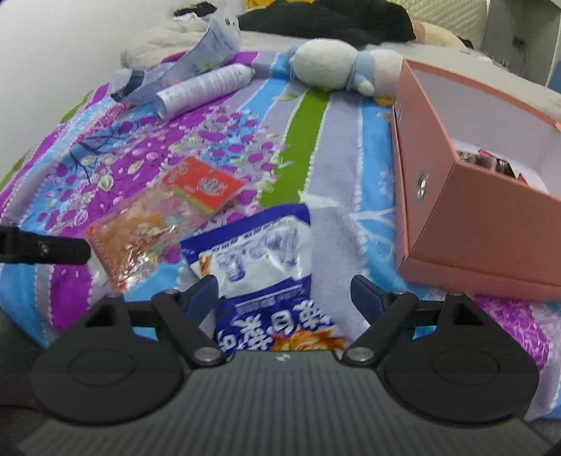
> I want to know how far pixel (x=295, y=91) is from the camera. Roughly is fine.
18 inches
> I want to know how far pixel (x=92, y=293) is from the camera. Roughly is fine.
7 inches
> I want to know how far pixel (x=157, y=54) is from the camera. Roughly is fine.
24 inches
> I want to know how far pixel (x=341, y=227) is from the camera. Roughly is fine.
9 inches
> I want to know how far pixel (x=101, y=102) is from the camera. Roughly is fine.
19 inches
